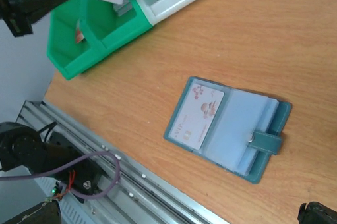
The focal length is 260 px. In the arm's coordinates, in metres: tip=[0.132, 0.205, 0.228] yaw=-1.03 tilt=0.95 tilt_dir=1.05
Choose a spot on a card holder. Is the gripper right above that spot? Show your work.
Card holder: at (238, 136)
Spot straight below the gripper: (299, 215)
Offset right in the image ≈ -0.051 m
Offset up in the image ≈ 0.089 m
Image right, in the arm's axes = (cos(yaw), sin(yaw)) = (cos(-1.03), sin(-1.03)) = (0.515, -0.857)
Image up, in the arm's axes = (-sin(yaw), cos(yaw)) = (0.857, 0.515)
Move = offset right · image right + offset up · image up = -0.051 · (0.515, -0.857) + 0.089 · (0.857, 0.515) = (0.050, 0.090) m
Target = tip + move = (0.132, 0.205) + (0.050, 0.090) = (0.182, 0.295) m
Length of the move = √(0.050² + 0.090²) = 0.103 m
Lined up (within 0.02 m)? 0.103 ≥ 0.02, so no
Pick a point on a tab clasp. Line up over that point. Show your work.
Tab clasp: at (265, 141)
Spot straight below the gripper: (299, 215)
Offset right in the image ≈ -0.021 m
Offset up in the image ≈ 0.078 m
Image right, in the arm's axes = (cos(yaw), sin(yaw)) = (cos(-1.03), sin(-1.03)) = (0.515, -0.857)
Image up, in the arm's axes = (-sin(yaw), cos(yaw)) = (0.857, 0.515)
Move = offset right · image right + offset up · image up = -0.021 · (0.515, -0.857) + 0.078 · (0.857, 0.515) = (0.056, 0.058) m
Target = tip + move = (0.132, 0.205) + (0.056, 0.058) = (0.188, 0.263) m
Length of the move = √(0.056² + 0.058²) = 0.081 m
Already lined up (within 0.02 m)? 0.081 ≥ 0.02, so no
